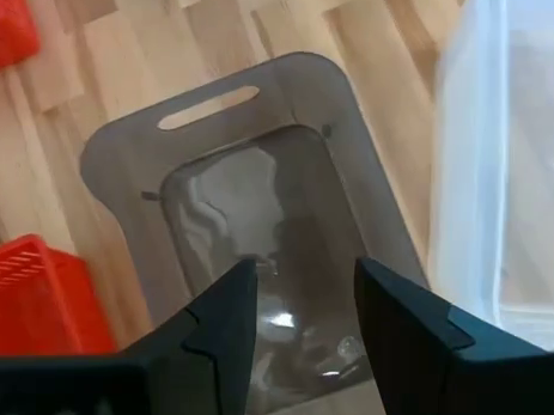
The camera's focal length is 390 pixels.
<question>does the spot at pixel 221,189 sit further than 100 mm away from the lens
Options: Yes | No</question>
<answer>Yes</answer>
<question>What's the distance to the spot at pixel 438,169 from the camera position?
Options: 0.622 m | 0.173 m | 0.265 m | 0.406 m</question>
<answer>0.265 m</answer>
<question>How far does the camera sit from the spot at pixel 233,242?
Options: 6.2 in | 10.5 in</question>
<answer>10.5 in</answer>
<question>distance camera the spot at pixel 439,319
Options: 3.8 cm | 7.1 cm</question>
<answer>7.1 cm</answer>
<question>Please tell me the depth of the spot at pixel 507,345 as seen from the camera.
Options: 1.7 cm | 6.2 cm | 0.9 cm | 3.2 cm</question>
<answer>6.2 cm</answer>
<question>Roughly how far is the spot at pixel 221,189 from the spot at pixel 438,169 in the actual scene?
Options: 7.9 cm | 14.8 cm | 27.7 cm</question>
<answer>14.8 cm</answer>
